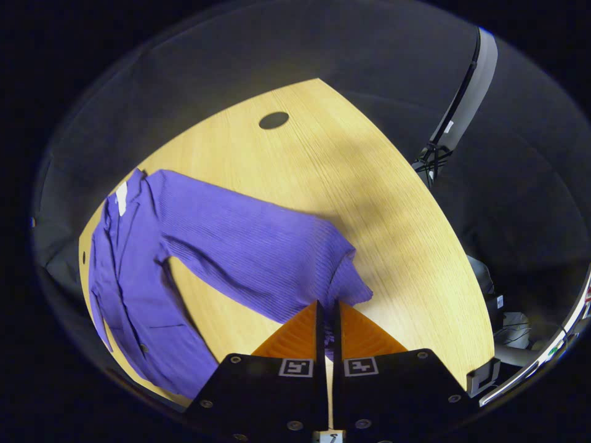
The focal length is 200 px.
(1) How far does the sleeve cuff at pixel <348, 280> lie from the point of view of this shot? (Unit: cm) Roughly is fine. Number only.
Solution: 15
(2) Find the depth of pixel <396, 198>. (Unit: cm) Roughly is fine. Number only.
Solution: 22
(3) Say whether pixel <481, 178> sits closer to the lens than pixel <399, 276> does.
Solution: Nope
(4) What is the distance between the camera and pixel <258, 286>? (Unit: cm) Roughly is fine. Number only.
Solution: 21
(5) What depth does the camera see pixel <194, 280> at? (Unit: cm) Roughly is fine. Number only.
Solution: 24
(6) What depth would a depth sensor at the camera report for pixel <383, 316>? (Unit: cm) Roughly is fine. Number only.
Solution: 17
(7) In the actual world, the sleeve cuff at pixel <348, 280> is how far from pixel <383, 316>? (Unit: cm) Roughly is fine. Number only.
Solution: 8
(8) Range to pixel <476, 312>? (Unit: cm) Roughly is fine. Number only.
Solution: 14
